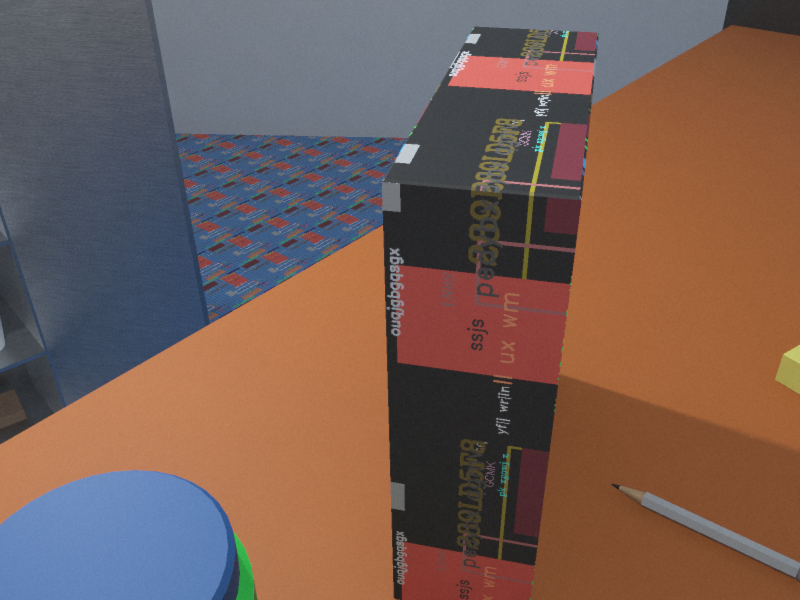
Tell me the distance from the camera to the box at [482, 308].
Answer:
10.3 inches
Between the box at [482, 308] and the point at [421, 538], how far is it?
Answer:
4.8 inches
what is distance of the point at [746, 549] to the camera
Answer:
14.7 inches
Estimate depth: the point at [556, 307].
Answer:
10.0 inches
Can you tell how far the point at [421, 538] is from the camera?
Answer:
13.1 inches
Is the point at [574, 59] farther from the camera than the point at [20, 151], or is it the other way around?
Answer:
the point at [20, 151]
Which one is more in the foreground, the point at [537, 369] or the point at [250, 262]?
Answer:
the point at [537, 369]
